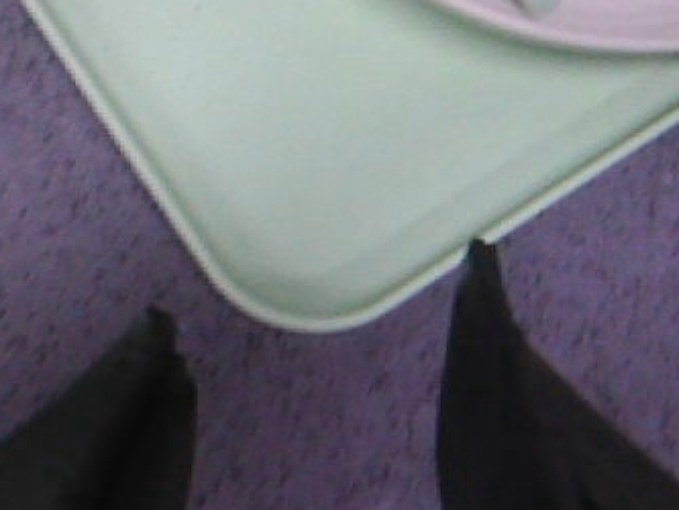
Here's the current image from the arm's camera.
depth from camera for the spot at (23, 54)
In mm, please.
287 mm
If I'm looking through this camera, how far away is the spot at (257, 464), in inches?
10.5 in
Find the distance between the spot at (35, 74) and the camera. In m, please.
0.286 m
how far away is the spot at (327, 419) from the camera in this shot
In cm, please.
27.1 cm
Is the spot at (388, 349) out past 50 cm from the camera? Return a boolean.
false
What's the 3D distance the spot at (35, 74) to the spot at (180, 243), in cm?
6.6 cm
